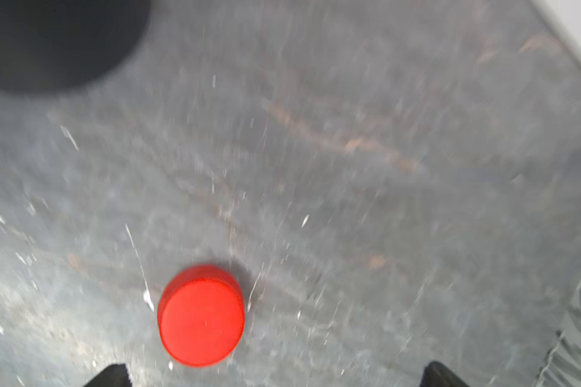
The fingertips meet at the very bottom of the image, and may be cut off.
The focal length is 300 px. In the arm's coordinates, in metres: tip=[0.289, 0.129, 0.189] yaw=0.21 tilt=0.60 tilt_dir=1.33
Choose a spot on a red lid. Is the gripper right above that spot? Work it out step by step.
Red lid: at (200, 310)
Going straight down, the gripper lands at: (221, 289)
Gap right in the picture ~ -0.015 m
Gap up in the picture ~ -0.014 m
Picture right, in the arm's axes = (cos(yaw), sin(yaw)) = (cos(0.21), sin(0.21)) = (0.978, 0.208)
Picture up, in the arm's axes = (-sin(yaw), cos(yaw)) = (-0.208, 0.978)
Move = gap right * picture right + gap up * picture up = -0.015 * (0.978, 0.208) + (-0.014) * (-0.208, 0.978) = (-0.012, -0.017) m
Goal = tip + move = (0.289, 0.129) + (-0.012, -0.017) = (0.277, 0.112) m
Distance to move = sqrt((-0.012)**2 + (-0.017)**2) = 0.021 m
Lined up (within 0.02 m)? 0.021 >= 0.02, so no
